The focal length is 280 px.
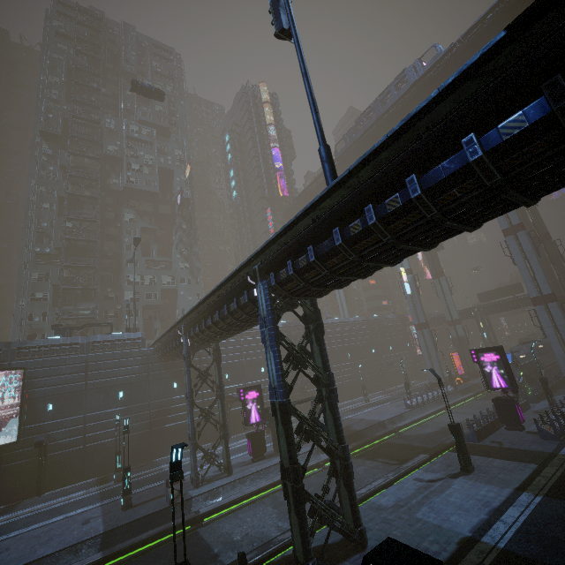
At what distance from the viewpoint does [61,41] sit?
183 ft

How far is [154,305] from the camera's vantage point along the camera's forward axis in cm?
4981

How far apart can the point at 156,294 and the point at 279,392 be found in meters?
44.6

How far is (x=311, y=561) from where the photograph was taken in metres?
9.91

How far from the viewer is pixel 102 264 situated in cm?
4781

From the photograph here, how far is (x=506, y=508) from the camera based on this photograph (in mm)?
12141

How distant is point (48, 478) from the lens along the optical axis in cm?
2598

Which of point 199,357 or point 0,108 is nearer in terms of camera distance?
point 199,357

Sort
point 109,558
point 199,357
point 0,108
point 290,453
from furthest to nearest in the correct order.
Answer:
1. point 0,108
2. point 199,357
3. point 109,558
4. point 290,453

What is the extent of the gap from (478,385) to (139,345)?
48072 millimetres

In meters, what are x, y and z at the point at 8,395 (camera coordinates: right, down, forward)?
(-25.43, 10.44, 26.20)

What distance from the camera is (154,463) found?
29.3m

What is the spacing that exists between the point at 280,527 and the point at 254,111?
281ft

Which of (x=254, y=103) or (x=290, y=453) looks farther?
(x=254, y=103)

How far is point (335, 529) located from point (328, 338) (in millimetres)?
38934

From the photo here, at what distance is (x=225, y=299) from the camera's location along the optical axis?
1606 cm

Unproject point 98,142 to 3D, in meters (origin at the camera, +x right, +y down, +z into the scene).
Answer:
(-32.92, -25.03, 50.53)

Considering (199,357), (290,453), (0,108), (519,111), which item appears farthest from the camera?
(0,108)

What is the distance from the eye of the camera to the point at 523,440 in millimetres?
18812

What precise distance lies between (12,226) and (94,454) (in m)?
69.1

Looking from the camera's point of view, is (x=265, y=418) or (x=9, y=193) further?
(x=9, y=193)

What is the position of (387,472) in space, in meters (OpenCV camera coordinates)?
(7.53, 13.57, 20.16)

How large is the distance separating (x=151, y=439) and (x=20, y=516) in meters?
11.4
